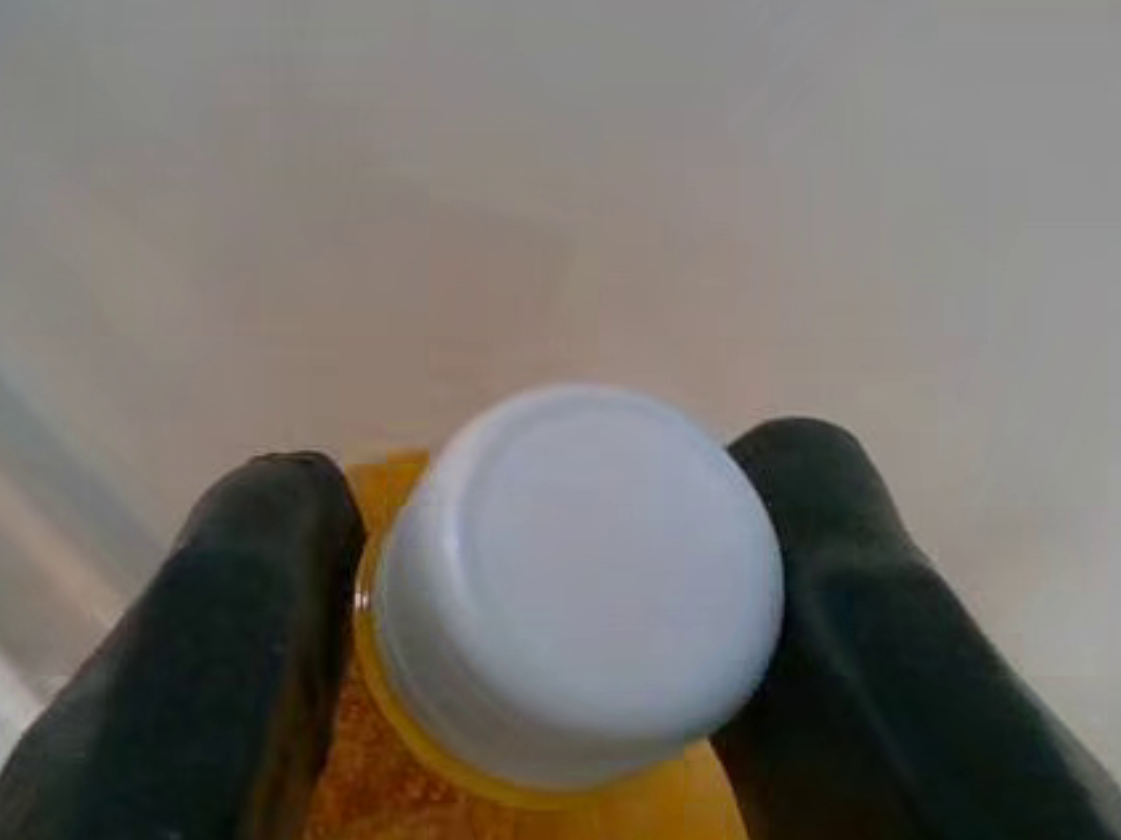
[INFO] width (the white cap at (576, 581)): 3 centimetres
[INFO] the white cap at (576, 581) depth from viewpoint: 7 centimetres
